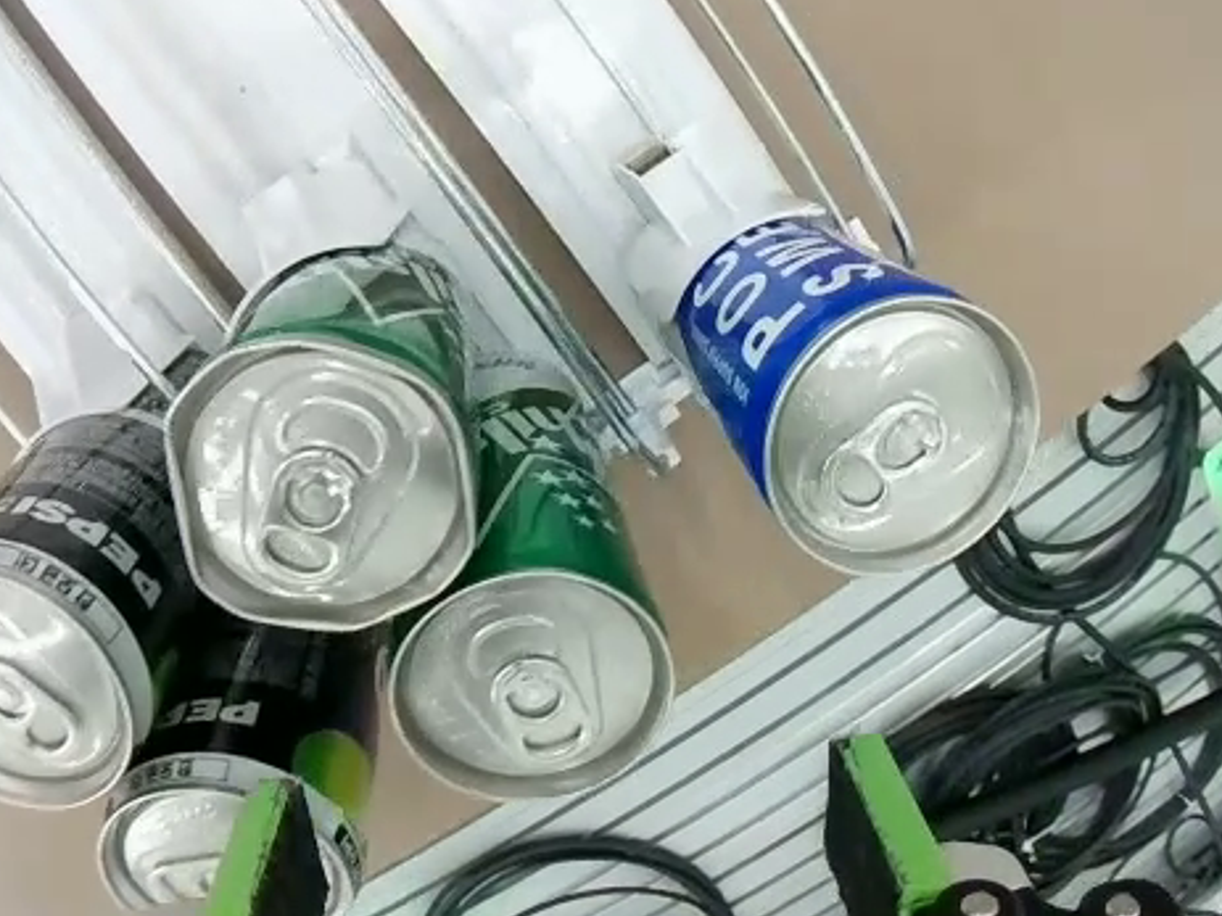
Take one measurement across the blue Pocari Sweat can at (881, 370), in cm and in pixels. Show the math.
True span ≈ 4.7 cm
Edge pixels: (744, 462), (975, 308)
Span in the image = √((975 − 744)² + (462 − 308)²) = 278 px
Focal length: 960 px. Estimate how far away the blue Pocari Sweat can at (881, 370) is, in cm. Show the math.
Distance = focal length × true span ÷ span in the image = 960 × 4.7 ÷ 278 = 16.2 cm
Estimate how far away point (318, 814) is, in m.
0.169
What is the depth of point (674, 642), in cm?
33.6
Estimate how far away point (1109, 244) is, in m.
0.297
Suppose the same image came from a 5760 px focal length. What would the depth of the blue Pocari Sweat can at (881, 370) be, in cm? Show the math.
Distance = focal length × true span ÷ span in the image = 5760 × 4.7 ÷ 278 = 97.4 cm
